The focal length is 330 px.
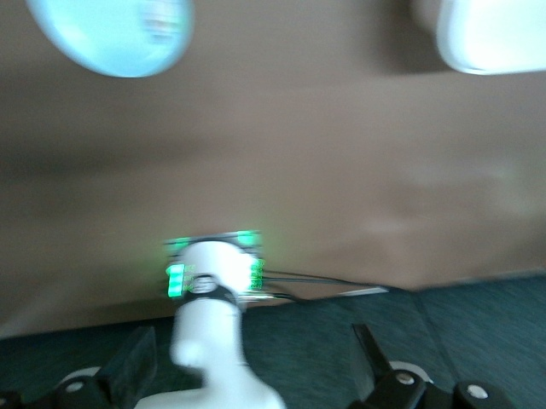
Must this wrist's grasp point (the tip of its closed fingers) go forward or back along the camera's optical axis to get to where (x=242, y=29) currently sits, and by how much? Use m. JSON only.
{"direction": "forward", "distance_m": 0.311}

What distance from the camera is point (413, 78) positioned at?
542 millimetres

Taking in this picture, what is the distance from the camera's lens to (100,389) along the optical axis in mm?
103

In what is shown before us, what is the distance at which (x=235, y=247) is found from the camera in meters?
0.728

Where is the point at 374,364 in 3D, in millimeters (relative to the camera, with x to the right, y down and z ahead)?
(35, 55, 115)

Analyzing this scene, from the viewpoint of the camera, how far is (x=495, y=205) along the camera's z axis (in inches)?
28.77

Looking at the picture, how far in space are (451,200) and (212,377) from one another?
0.587 meters

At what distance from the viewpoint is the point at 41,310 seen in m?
0.802

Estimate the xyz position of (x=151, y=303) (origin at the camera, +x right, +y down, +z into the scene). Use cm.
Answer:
(-31.4, 24.1, 82.8)

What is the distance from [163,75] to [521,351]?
0.975m

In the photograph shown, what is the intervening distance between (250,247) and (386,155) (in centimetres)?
34.5

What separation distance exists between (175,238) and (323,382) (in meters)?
0.450

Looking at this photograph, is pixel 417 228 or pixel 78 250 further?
pixel 417 228

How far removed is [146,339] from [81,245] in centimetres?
65.8

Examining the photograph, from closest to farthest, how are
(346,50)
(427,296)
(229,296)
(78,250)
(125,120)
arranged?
(346,50), (125,120), (229,296), (78,250), (427,296)

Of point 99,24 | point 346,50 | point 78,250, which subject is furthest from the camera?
point 78,250

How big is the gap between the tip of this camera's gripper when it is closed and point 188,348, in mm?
429

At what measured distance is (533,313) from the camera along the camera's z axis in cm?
85.2

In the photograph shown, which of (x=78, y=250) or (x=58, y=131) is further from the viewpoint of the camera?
(x=78, y=250)

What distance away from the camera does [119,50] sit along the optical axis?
0.473m

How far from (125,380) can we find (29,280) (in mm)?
803

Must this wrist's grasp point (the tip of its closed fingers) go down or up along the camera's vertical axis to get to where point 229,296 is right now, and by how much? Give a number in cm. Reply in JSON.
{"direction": "down", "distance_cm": 11.2}

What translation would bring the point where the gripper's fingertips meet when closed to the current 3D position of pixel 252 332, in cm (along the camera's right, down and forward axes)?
(-4.6, 23.9, 63.1)

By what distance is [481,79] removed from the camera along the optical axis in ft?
1.816

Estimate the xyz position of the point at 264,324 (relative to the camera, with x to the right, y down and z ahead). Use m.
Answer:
(-0.028, 0.287, 0.813)

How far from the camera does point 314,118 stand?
22.34 inches

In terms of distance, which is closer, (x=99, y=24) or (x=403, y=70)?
(x=99, y=24)
